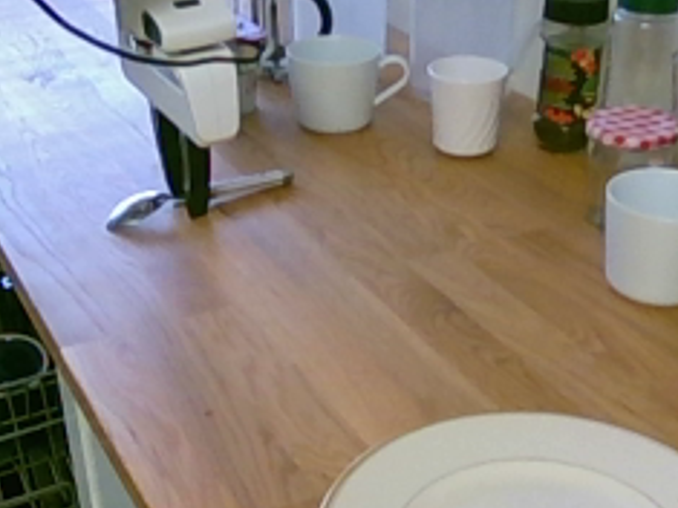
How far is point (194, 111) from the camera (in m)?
0.89
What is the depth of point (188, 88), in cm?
88.2
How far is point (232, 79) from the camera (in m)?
0.90
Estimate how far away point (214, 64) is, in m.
0.89
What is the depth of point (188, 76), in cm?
88.0
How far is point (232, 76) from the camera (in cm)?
89.5
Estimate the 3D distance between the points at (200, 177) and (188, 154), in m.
0.03
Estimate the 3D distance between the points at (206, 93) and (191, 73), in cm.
2.0
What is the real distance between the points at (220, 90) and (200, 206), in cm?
14.2
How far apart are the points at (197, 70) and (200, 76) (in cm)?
0.5
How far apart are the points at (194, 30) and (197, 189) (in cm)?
16.3
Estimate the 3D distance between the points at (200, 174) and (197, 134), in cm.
8.6
